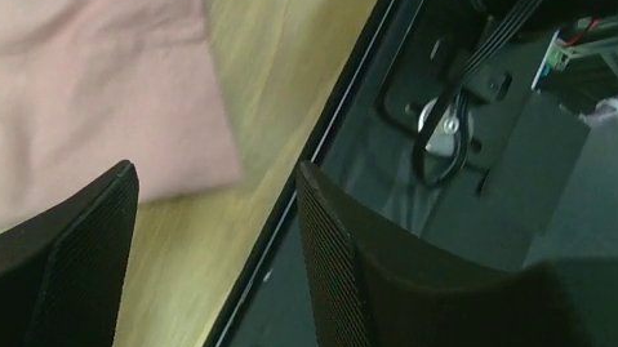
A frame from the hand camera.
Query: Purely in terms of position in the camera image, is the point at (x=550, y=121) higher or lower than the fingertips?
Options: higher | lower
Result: higher
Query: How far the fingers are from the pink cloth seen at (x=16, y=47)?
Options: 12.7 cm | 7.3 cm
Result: 12.7 cm
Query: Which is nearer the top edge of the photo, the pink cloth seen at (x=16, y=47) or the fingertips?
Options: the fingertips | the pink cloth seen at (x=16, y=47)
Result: the pink cloth seen at (x=16, y=47)
